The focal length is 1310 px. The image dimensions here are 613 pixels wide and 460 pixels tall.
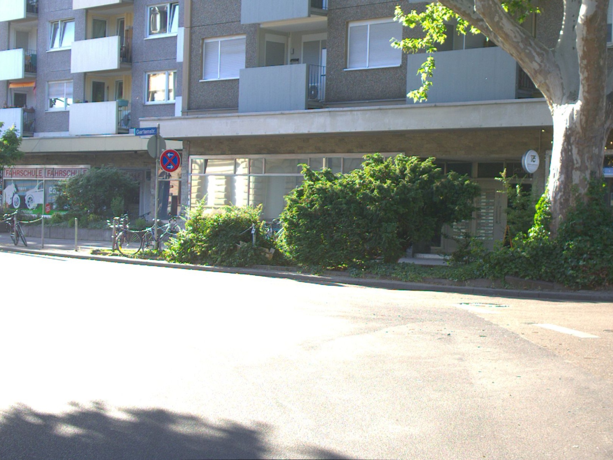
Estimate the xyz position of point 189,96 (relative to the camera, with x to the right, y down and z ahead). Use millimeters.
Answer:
(-4760, -5416, 53330)

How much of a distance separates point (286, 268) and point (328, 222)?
5.81ft

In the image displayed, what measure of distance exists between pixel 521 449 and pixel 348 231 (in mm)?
18942

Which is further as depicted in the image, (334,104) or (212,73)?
(212,73)

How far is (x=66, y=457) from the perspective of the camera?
7893 millimetres

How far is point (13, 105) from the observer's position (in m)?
63.2

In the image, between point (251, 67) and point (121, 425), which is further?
point (251, 67)

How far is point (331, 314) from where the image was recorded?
1775cm

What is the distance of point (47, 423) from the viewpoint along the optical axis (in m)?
9.06

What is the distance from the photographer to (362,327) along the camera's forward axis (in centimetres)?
1608

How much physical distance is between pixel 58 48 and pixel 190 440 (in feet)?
177

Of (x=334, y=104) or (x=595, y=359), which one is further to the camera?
(x=334, y=104)

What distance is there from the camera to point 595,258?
2270cm

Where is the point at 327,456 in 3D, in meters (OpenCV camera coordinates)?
(0.13, 1.39, 8.10)

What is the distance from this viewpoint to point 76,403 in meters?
9.84

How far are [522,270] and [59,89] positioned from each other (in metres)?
40.6

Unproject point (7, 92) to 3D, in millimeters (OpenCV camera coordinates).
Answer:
(-14679, -6679, 64232)

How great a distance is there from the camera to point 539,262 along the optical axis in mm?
23523

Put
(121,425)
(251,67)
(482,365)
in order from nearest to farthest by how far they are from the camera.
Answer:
1. (121,425)
2. (482,365)
3. (251,67)

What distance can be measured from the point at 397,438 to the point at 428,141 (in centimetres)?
2813

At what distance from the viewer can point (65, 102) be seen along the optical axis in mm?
60994

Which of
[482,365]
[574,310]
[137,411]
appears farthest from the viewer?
[574,310]

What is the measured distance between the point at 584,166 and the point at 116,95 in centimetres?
3865
